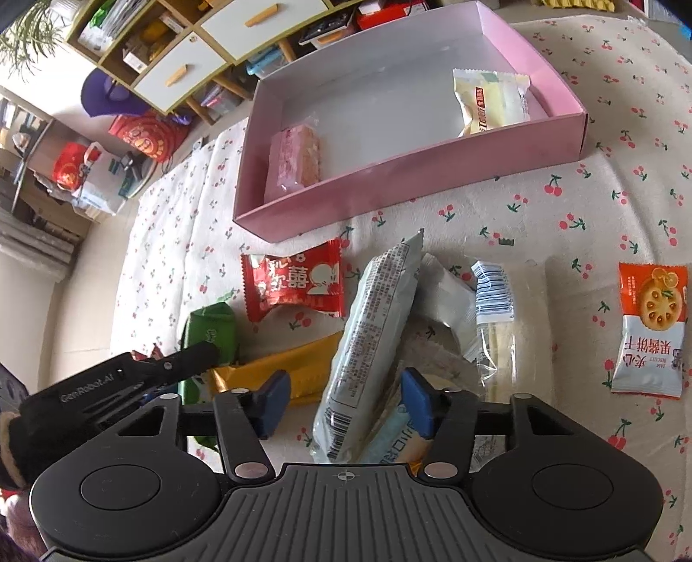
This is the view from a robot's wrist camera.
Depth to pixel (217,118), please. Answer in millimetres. 1129 millimetres
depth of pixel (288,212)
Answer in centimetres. 22.0 centimetres
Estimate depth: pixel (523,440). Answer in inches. 2.4 inches
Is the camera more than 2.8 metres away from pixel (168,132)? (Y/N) N
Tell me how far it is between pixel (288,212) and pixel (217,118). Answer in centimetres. 125.3 centimetres
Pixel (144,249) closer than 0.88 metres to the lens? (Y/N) Y
